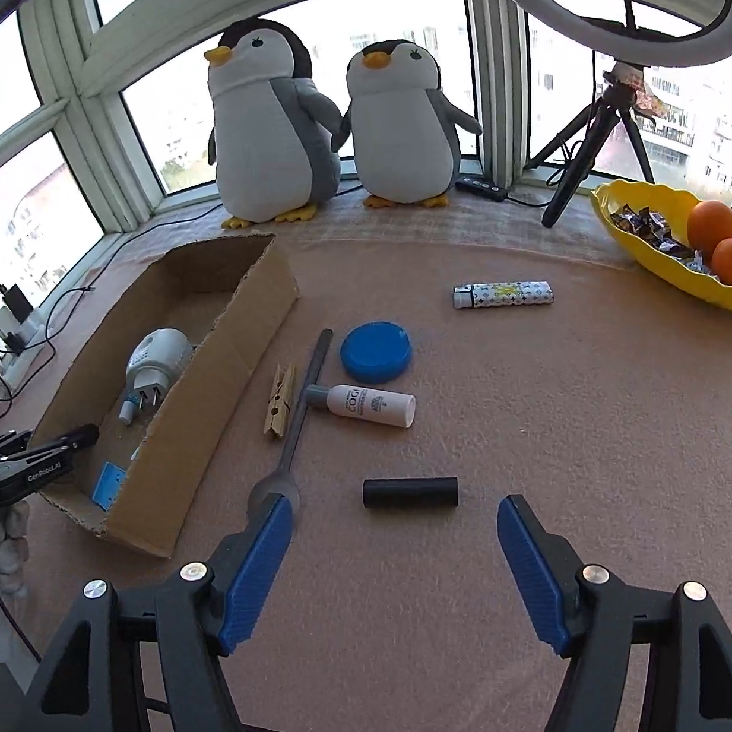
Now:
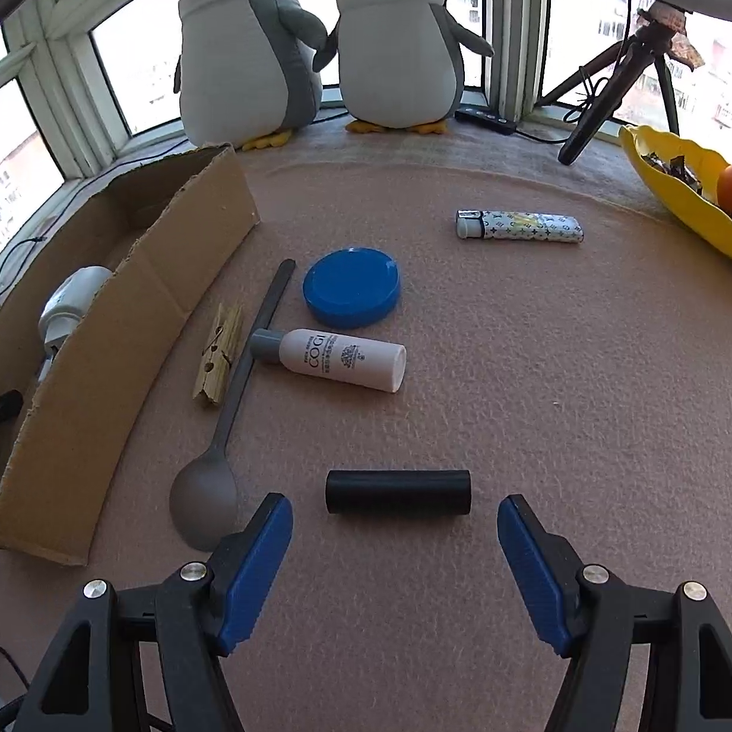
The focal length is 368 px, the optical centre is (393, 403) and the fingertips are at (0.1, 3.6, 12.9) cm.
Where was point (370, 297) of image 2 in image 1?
[389, 360]
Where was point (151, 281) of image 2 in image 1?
[227, 347]
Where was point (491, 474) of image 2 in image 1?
[475, 481]
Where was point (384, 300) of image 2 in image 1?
[400, 362]
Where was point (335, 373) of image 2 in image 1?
[367, 415]
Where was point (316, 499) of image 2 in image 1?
[356, 501]
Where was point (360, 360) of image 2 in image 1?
[384, 406]
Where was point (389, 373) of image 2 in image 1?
[404, 415]
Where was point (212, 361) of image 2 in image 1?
[276, 407]
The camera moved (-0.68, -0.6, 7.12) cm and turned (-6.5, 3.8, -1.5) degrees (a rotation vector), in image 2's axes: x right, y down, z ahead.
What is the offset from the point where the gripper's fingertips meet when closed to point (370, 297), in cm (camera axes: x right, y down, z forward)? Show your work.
Same point in image 1: (389, 360)
Lens distortion: too large to triangulate
Depth by eye: about 17.0 cm
Right of the camera: about -1.1 cm
Down from the camera: about -5.1 cm
Offset = (right, down, depth) - fingertips = (-1.1, -5.1, 17.0) - (0.1, 3.6, 12.9) = (-1.2, -8.7, 4.1) cm
Between the fingers? no
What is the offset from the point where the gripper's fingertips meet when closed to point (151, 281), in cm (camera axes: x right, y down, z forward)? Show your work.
Same point in image 1: (227, 347)
Lens distortion: too large to triangulate
Depth by eye: about 14.6 cm
Right of the camera: about -12.1 cm
Down from the camera: about -6.1 cm
Offset = (right, down, depth) - fingertips = (-12.1, -6.1, 14.6) - (0.1, 3.6, 12.9) = (-12.2, -9.7, 1.7) cm
Between the fingers? no
